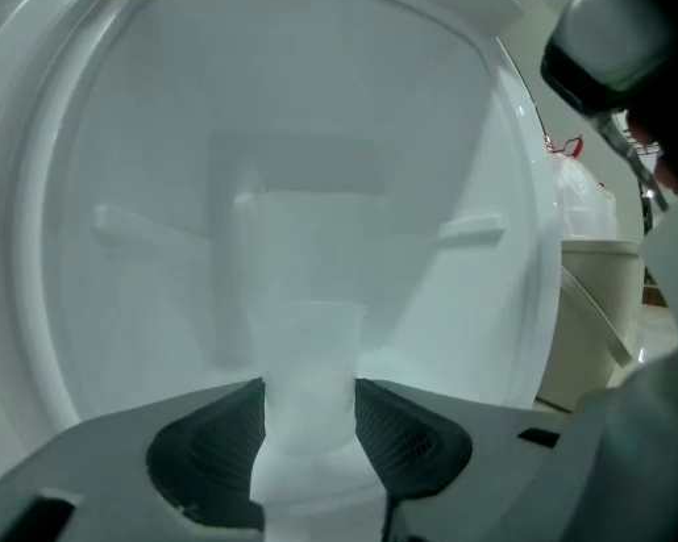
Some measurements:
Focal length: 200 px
(1) Tell me whether point (392, 201) is closer to the camera than point (224, 182).
Solution: no
(2) What distance separates point (420, 197) from the camera? Measure in millimetres.
Solution: roughly 246 mm
(3) Of point (242, 445) and point (387, 316), which is a longer way from the camera?
Solution: point (387, 316)
(4) Quick sanity check: point (329, 216) more than 500 mm out from the camera?
Solution: no
